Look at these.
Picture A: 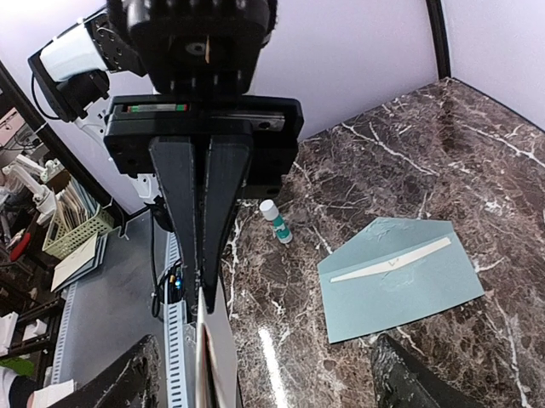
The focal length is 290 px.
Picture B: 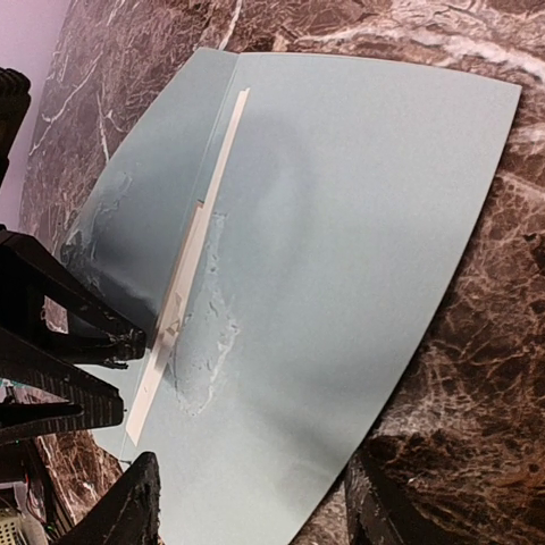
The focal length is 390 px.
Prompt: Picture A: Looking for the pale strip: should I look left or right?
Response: right

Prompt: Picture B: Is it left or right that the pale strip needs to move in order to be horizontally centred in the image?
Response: right

